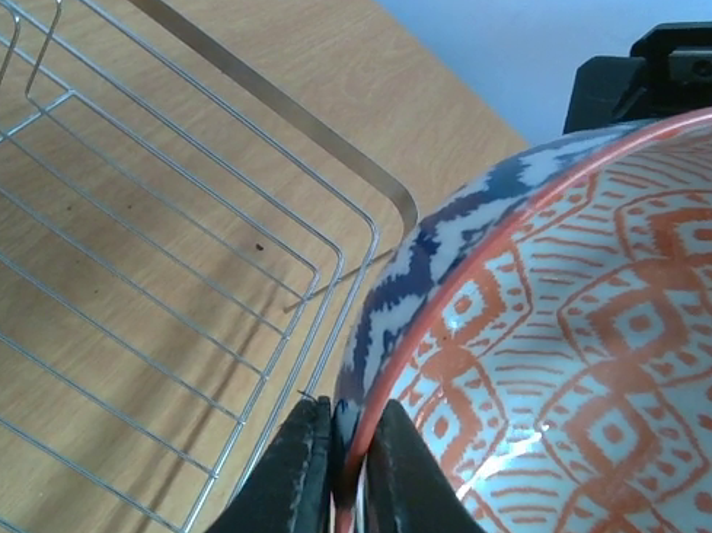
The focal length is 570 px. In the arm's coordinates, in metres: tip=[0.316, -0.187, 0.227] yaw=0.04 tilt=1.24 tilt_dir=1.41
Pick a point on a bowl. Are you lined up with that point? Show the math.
Bowl: pixel (596, 358)
Going straight down, the gripper lands: below the image
Gap right in the image ≈ 0.071 m
Gap up in the image ≈ 0.034 m
Image right, in the arm's axes = (cos(yaw), sin(yaw)) = (cos(0.04), sin(0.04)) = (0.999, 0.040)
Image up, in the arm's axes = (-sin(yaw), cos(yaw)) = (-0.040, 0.999)
Move = gap right × image right + gap up × image up = 0.071 × (0.999, 0.040) + 0.034 × (-0.040, 0.999) = (0.070, 0.037) m
New position = tip + move = (0.316, -0.187) + (0.070, 0.037) = (0.386, -0.150) m
Distance to move = √(0.070² + 0.037²) = 0.079 m
Lined up (within 0.02 m)? 0.079 ≥ 0.02, so no
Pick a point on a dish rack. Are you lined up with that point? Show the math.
Dish rack: pixel (130, 257)
Going straight down, the gripper lands: below the image
Gap right in the image ≈ -0.027 m
Gap up in the image ≈ 0.175 m
Image right, in the arm's axes = (cos(yaw), sin(yaw)) = (cos(0.04), sin(0.04)) = (0.999, 0.040)
Image up, in the arm's axes = (-sin(yaw), cos(yaw)) = (-0.040, 0.999)
Move = gap right × image right + gap up × image up = -0.027 × (0.999, 0.040) + 0.175 × (-0.040, 0.999) = (-0.034, 0.174) m
New position = tip + move = (0.316, -0.187) + (-0.034, 0.174) = (0.282, -0.013) m
Distance to move = √((-0.034)² + 0.174²) = 0.177 m
Lined up (within 0.02 m)? 0.177 ≥ 0.02, so no
